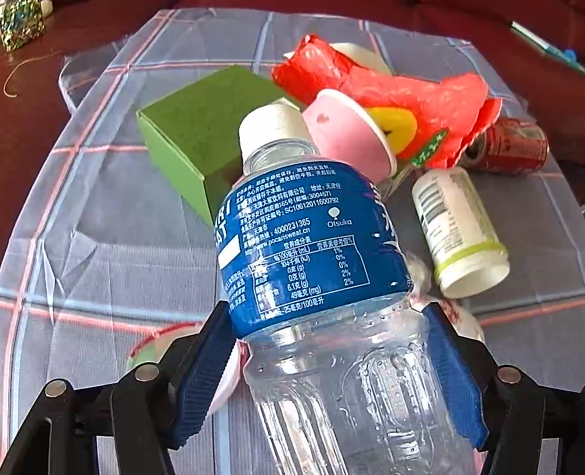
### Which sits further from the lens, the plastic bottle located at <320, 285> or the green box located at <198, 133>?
green box

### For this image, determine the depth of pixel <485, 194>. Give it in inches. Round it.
11

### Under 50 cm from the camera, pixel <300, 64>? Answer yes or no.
yes

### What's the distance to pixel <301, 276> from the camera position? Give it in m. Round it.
0.10

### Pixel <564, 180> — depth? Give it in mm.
306

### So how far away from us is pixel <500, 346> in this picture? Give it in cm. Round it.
21

